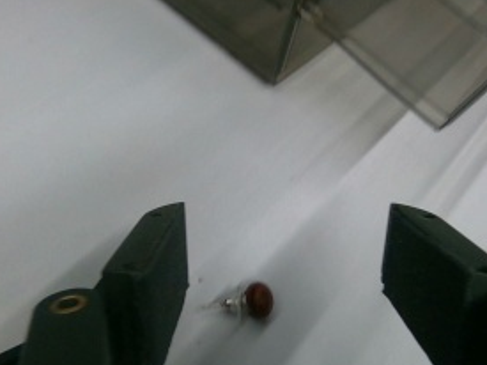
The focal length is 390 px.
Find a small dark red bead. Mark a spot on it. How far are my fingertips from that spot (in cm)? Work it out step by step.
Where the fingertips would meet: at (286, 232), depth ≈ 11.4 cm
Small dark red bead: at (259, 296), depth ≈ 11.8 cm
Ahead = object depth − fingertip depth = 11.8 − 11.4 = 0.4 cm
Right of the fingertips ≈ -0.8 cm
Down from the fingertips ≈ 2.0 cm
Straight-line distance = √(ahead² + right² + down²) = √(0.4² + (-0.8)² + 2.0²) = 2.2 cm
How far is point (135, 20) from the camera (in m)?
0.17
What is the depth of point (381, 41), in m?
0.12
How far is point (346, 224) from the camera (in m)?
0.14
